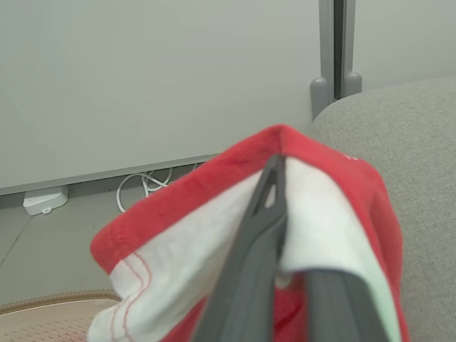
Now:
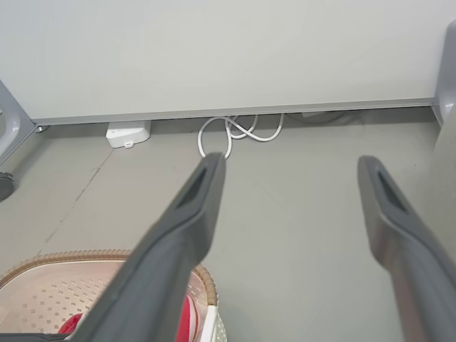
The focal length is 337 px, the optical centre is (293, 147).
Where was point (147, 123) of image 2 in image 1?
[64, 188]
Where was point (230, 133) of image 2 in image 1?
[147, 187]
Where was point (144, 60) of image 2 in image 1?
[59, 131]
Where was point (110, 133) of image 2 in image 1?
[27, 202]
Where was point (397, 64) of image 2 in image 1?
[279, 115]
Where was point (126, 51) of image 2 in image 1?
[41, 125]
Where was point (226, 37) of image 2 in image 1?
[134, 106]
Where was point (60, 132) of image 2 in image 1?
out of view
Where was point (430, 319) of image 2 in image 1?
on the gripper
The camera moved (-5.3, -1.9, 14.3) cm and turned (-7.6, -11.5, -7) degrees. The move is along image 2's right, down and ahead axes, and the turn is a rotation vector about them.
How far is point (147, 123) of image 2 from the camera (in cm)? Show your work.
Match in image 1: (64, 188)
Lens distortion: small
Corrected for the turn = (64, 188) rotated by (7.6, 11.5, 7) degrees = (152, 120)
Shift in x = 152 - 147 = 5 px, too small to triangulate
Depth: about 82.3 cm
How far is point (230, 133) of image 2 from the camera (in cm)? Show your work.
Match in image 1: (147, 187)
Lens distortion: small
Corrected for the turn = (147, 187) rotated by (7.6, 11.5, 7) degrees = (221, 128)
Shift in x = 221 - 230 = -9 px, too small to triangulate
Depth: about 78.0 cm
